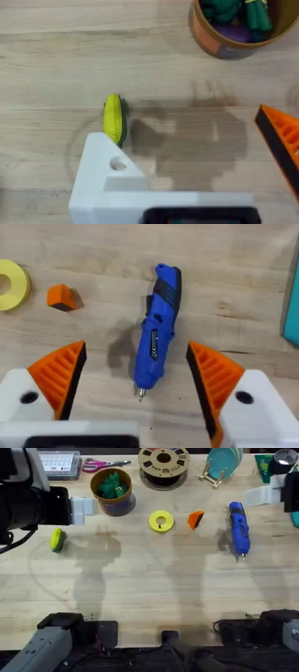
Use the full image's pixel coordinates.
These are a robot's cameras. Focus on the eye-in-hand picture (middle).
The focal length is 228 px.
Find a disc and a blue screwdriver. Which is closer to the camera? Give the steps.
Disc: at (2, 283), depth ≈ 40.2 cm
Blue screwdriver: at (160, 330), depth ≈ 35.9 cm
Depths: 35.9 < 40.2
Answer: blue screwdriver
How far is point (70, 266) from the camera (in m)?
0.40
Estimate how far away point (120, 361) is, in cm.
40.0
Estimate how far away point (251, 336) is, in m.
0.40
